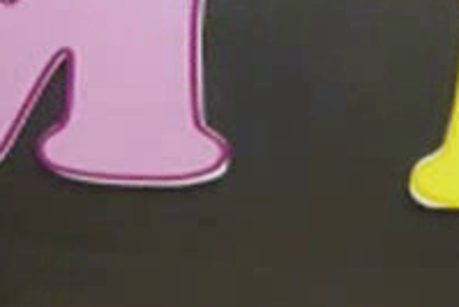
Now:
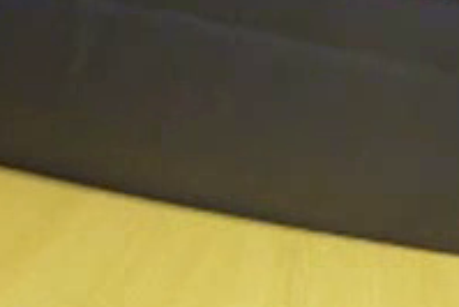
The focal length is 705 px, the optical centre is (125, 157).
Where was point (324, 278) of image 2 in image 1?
out of view
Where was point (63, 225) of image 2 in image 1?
out of view
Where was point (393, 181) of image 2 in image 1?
out of view
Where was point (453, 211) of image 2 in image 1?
out of view
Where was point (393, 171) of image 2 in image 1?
out of view
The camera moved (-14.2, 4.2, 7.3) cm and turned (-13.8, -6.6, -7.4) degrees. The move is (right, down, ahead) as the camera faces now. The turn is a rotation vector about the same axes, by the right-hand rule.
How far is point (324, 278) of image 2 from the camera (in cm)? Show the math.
Same point in image 1: out of view, so can't triangulate
Depth by eye ≈ 58.6 cm
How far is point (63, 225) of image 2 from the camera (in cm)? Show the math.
Same point in image 1: out of view, so can't triangulate
Depth by eye ≈ 62.2 cm
